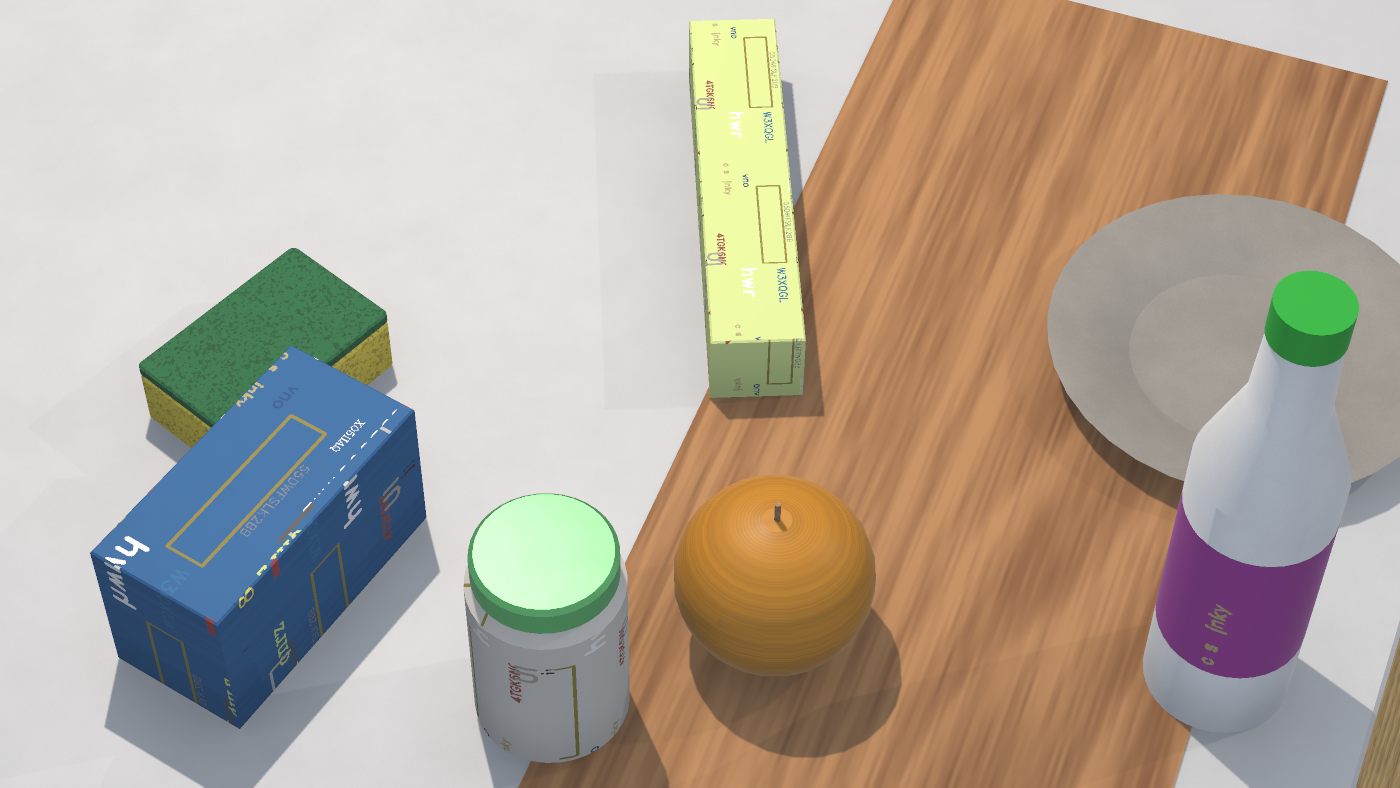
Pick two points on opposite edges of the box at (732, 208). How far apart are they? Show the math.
Actual size ≈ 4.3 cm
Opposite edges: (698, 211), (792, 204)
Size in pixels = √((792 − 698)² + (211 − 204)²) = 94 px
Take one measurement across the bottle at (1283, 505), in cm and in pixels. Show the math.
Actual size ≈ 5.9 cm
Opposite edges: (1184, 481), (1340, 520)
Size in pixels = √((1340 − 1184)² + (520 − 481)²) = 161 px
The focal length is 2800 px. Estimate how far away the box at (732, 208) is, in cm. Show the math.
Distance from the camera = focal length × actual size / size in pixels = 2800 × 4.3 / 94 = 128.1 cm
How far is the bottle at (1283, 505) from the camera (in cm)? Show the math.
Distance from the camera = focal length × actual size / size in pixels = 2800 × 5.9 / 161 = 102.6 cm
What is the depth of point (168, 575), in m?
1.091
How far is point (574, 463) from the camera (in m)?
1.223
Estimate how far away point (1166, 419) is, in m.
1.233
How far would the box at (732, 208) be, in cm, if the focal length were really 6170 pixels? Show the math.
Distance from the camera = focal length × actual size / size in pixels = 6170 × 4.3 / 94 = 282.2 cm
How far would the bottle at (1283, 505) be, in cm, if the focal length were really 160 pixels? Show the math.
Distance from the camera = focal length × actual size / size in pixels = 160 × 5.9 / 161 = 5.9 cm
